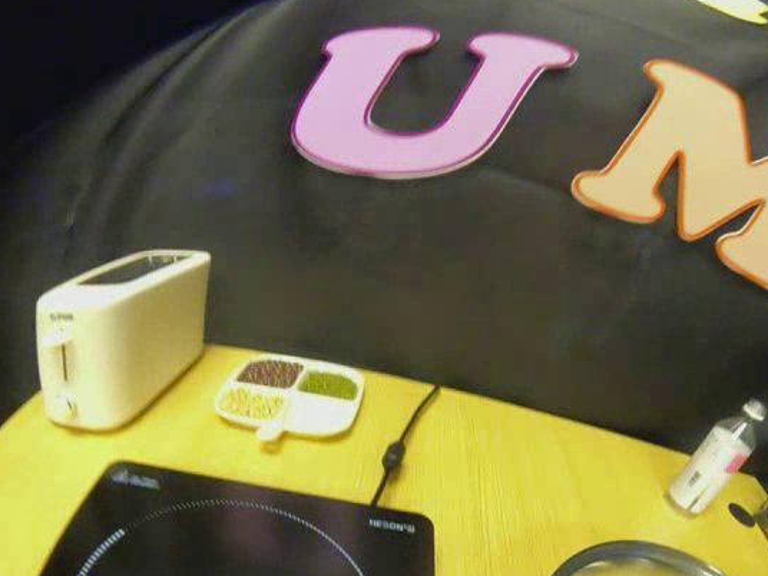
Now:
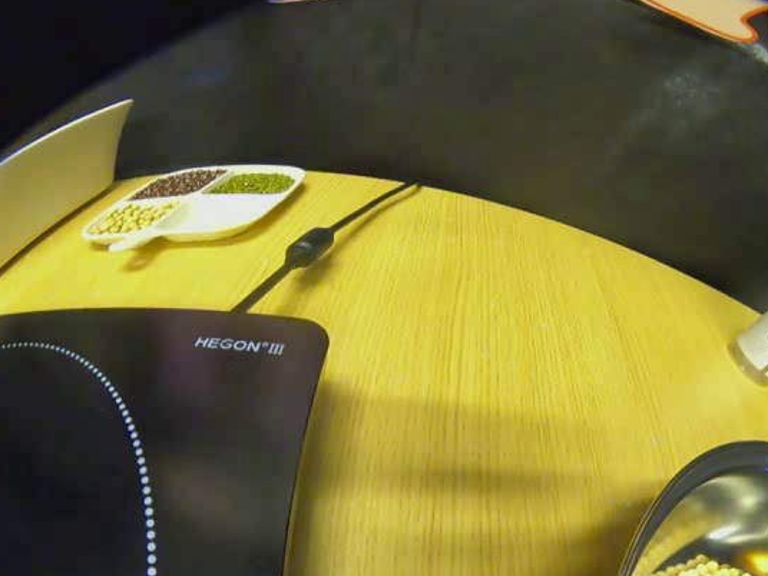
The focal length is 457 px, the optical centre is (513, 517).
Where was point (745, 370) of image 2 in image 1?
[676, 510]
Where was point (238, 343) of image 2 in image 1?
[390, 524]
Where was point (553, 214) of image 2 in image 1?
[532, 409]
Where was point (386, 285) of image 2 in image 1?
[436, 480]
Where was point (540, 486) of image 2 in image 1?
out of view
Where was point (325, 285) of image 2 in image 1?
[403, 482]
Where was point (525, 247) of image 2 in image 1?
[516, 442]
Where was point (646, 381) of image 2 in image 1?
[601, 530]
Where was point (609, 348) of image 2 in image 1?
[576, 511]
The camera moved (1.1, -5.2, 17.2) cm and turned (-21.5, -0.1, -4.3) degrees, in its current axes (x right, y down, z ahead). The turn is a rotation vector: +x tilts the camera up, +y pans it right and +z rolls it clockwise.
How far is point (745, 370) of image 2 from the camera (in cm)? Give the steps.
In image 1: (676, 510)
Lens distortion: too large to triangulate
Estimated depth ≈ 36.8 cm
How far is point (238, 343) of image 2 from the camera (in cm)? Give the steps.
In image 1: (390, 524)
Lens distortion: too large to triangulate
Estimated depth ≈ 12.8 cm
